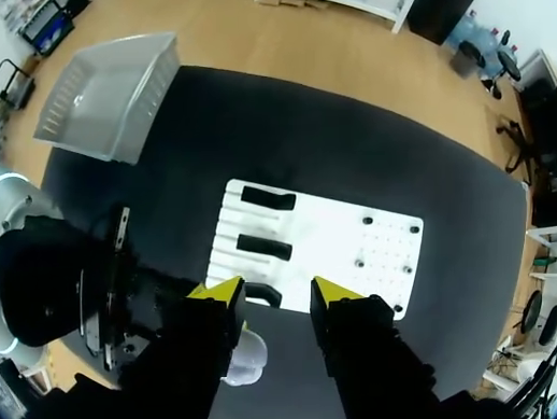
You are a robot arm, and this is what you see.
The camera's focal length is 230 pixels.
[request] depth of pixel (344, 32)
Use cm.
[reply] 120.6 cm
[request] Pixel (181, 42) is how far from the camera? Use cm.
[reply] 121.2 cm
[request] Work out whether pixel (242, 38) or pixel (168, 271) is the more distant one.
[reply] pixel (242, 38)
[request] depth from camera for pixel (330, 232)
Use cm.
[reply] 30.0 cm
[request] Could you check if pixel (358, 199) is closer to the camera than 22 cm?
[reply] nope
